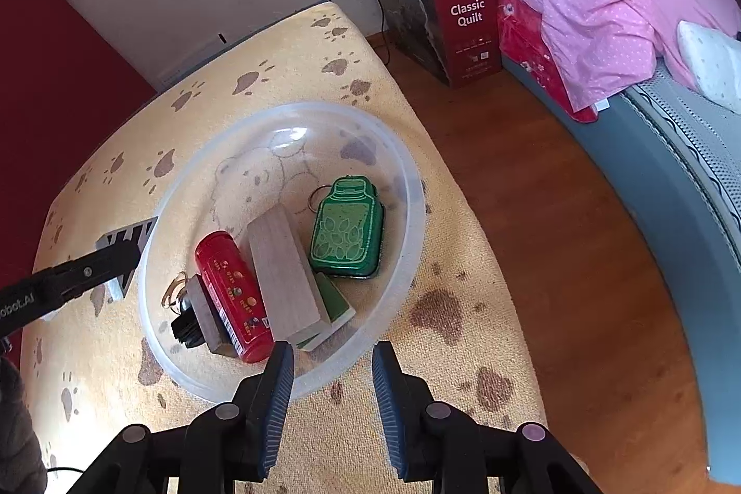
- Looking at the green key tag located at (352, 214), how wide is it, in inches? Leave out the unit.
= 1.7
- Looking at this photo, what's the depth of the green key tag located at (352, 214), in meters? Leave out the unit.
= 0.194
